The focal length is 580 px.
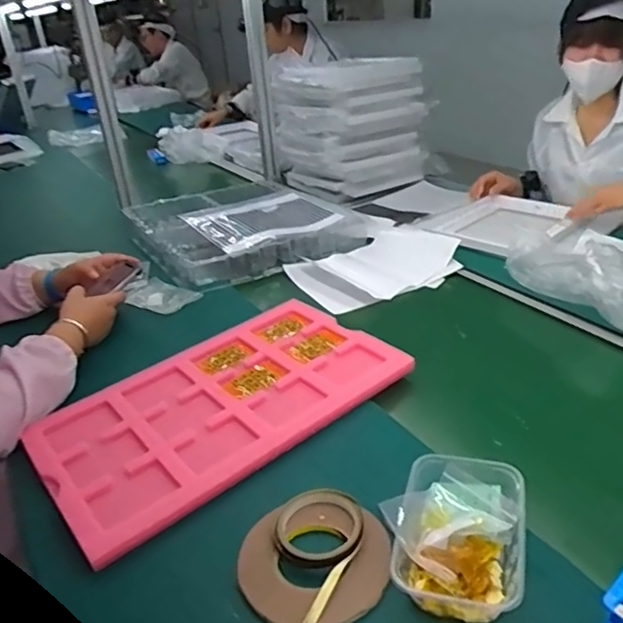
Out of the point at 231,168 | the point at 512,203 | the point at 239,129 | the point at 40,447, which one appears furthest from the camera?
the point at 239,129

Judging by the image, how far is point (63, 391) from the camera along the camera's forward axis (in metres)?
0.908

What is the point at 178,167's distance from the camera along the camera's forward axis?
99.21 inches

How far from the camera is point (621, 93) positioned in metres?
1.327

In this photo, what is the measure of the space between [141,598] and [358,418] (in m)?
0.348

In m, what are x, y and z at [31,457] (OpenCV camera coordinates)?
(-0.393, 0.205, 0.819)

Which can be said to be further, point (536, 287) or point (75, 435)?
point (536, 287)

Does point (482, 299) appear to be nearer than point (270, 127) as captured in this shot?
Yes

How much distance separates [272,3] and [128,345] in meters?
1.806

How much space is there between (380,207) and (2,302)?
3.157 ft

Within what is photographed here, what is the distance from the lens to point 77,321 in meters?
1.054

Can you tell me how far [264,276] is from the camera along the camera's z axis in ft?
4.212

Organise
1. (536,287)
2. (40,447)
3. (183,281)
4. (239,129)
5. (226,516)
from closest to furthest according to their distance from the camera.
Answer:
(226,516) < (40,447) < (536,287) < (183,281) < (239,129)

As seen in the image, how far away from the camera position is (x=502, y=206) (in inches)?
57.48

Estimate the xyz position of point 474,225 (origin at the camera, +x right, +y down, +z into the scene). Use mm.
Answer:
(398, -211, 1427)

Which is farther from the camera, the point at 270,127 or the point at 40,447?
the point at 270,127

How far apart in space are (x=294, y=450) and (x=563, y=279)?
21.39 inches

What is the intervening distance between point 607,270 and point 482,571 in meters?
0.554

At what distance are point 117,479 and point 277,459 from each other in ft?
0.664

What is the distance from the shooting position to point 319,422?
77.7 centimetres

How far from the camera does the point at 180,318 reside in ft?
3.916

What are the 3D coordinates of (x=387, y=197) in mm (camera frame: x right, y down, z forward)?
(222, -331, 1702)

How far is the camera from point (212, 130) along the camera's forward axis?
281.7 cm
